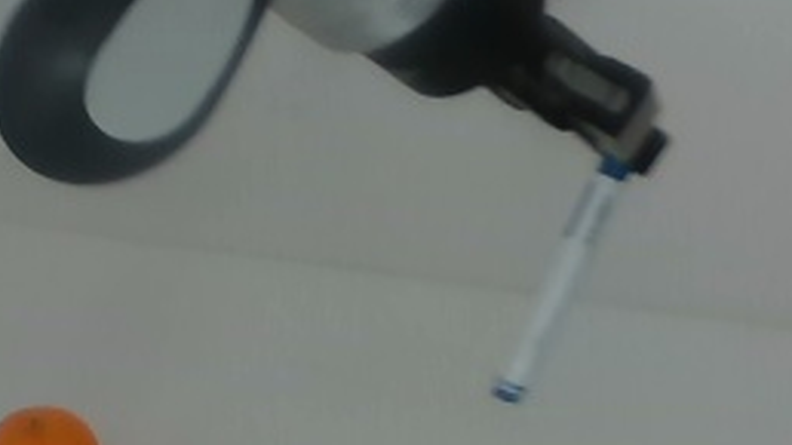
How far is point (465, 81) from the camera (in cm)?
71.8
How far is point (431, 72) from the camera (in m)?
0.71
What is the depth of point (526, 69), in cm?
72.3
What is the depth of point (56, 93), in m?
0.60
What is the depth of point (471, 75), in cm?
71.5
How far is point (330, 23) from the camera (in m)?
0.68
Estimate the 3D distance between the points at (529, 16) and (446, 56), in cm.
3.7
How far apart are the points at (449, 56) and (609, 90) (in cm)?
6.7
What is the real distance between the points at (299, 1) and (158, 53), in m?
0.08
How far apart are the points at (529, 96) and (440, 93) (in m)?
0.04
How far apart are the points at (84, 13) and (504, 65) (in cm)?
19.6
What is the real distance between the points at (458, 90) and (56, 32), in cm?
19.4
